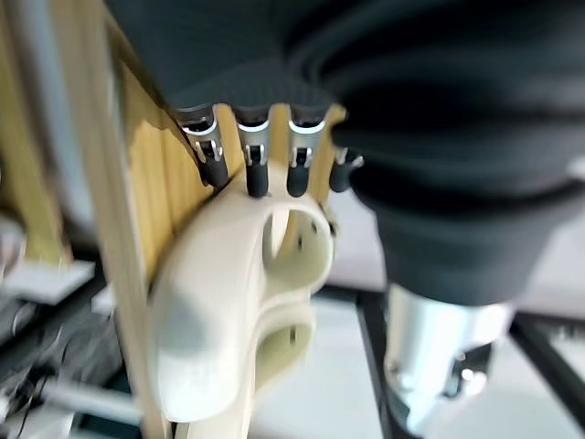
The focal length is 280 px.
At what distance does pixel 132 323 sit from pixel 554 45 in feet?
0.51

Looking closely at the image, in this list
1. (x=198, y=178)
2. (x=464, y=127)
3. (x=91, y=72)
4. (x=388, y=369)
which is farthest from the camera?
(x=198, y=178)

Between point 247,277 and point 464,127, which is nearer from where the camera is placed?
point 464,127

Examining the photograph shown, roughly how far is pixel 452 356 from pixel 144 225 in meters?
0.13

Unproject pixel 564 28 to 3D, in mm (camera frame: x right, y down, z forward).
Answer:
(32, -25, 33)

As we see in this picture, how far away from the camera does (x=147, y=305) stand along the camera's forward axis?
0.13 metres

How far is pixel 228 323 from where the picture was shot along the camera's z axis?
0.12 m

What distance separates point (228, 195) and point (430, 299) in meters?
0.12

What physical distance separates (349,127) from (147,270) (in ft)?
0.35

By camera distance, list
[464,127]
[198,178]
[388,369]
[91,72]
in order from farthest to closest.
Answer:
[198,178] > [388,369] > [91,72] > [464,127]

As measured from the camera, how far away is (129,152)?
99 millimetres

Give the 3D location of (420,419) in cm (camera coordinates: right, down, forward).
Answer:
(5.4, 8.2, 12.9)

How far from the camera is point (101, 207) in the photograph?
10.8cm

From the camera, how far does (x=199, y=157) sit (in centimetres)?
13.1

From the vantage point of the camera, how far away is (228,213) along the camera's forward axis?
152 millimetres

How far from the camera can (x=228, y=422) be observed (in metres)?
0.16

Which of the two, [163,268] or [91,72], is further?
[163,268]

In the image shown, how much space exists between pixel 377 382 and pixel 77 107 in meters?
0.26

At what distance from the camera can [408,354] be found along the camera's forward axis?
0.11m

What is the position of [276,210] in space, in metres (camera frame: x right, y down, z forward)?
(-0.015, -0.018, 0.190)

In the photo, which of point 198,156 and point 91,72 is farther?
point 198,156

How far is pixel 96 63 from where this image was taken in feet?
0.28
